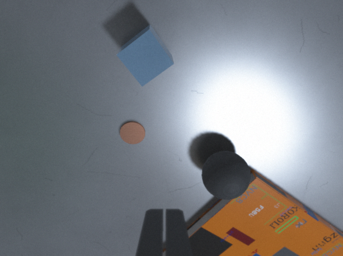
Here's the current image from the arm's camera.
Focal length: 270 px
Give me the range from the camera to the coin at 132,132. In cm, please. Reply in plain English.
The coin at 132,132 appears at a camera distance of 22.1 centimetres.
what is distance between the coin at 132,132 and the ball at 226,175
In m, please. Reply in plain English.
In the real scene, the coin at 132,132 and the ball at 226,175 are separated by 0.082 metres, point to point.
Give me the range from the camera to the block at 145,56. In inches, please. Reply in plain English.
The block at 145,56 has a depth from the camera of 6.7 inches.
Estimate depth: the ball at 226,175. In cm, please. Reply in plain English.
The depth of the ball at 226,175 is 20.4 centimetres.
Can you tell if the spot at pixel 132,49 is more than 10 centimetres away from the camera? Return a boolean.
true
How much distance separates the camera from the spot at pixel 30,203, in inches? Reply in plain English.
Measured from the camera, the spot at pixel 30,203 is 9.9 inches away.
